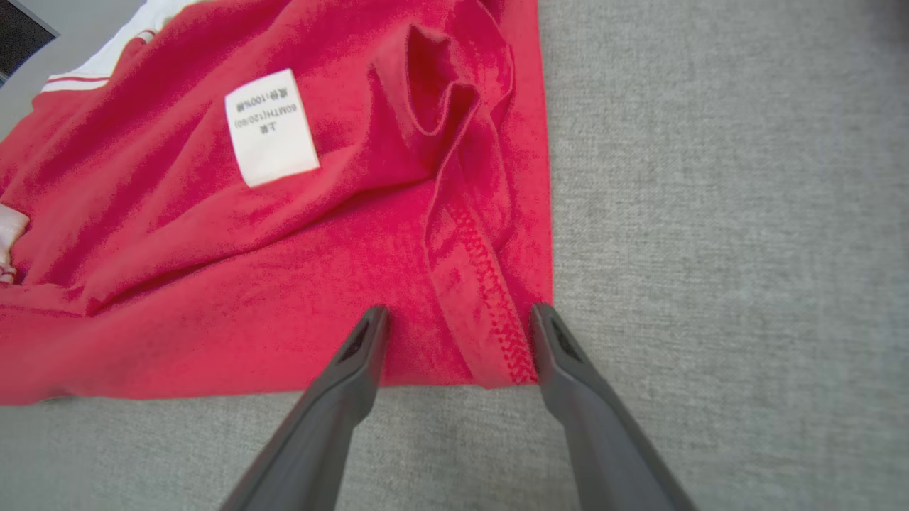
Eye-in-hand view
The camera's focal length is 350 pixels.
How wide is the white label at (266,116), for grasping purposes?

2.6 centimeters

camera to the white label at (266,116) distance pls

11.3 centimeters

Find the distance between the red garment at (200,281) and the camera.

12.4 centimeters

